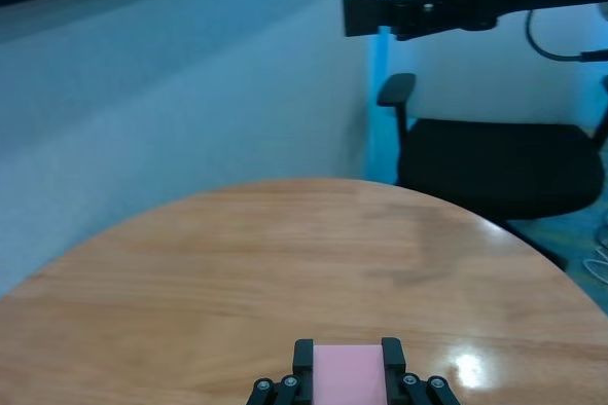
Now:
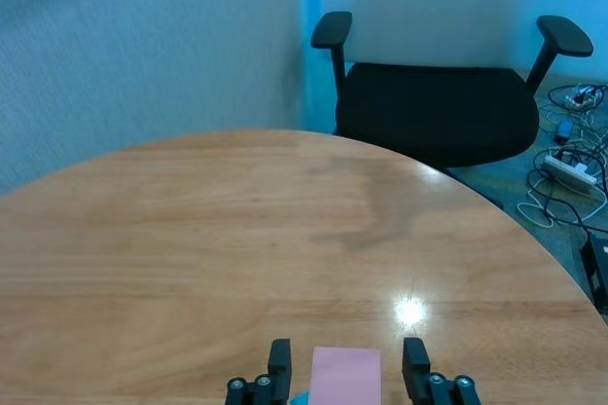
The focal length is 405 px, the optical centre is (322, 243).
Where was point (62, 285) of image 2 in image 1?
[156, 299]
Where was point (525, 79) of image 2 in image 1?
[590, 135]
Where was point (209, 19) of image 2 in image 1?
[287, 83]
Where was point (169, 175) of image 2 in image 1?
[246, 214]
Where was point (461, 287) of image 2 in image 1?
[501, 325]
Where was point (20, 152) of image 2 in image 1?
[130, 192]
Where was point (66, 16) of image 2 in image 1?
[176, 86]
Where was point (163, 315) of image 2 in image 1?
[235, 329]
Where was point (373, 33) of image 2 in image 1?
[436, 92]
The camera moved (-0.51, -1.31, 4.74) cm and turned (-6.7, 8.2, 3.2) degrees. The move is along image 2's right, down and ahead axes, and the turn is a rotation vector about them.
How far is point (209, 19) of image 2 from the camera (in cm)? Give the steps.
In image 1: (287, 83)
Lens distortion: small
Corrected for the turn = (287, 83) rotated by (6.7, -8.2, -3.2) degrees = (213, 24)
Parallax in y = 24 - 19 = 5 px, too small to triangulate
Depth by eye: about 72.4 cm
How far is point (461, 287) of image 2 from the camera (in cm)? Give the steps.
In image 1: (501, 325)
Lens distortion: small
Corrected for the turn = (501, 325) rotated by (6.7, -8.2, -3.2) degrees = (436, 266)
Parallax in x = 436 - 461 = -25 px
Pixels from centre = 436 - 322 = 114 px
Depth = (focal length * move right - pixels from centre * move ahead) / parallax = (405 * (-0.51) - 114 * 4.74) / (-25) = (-206.55 - 540.36) / (-25) = -746.91 / (-25) = 29.9 cm
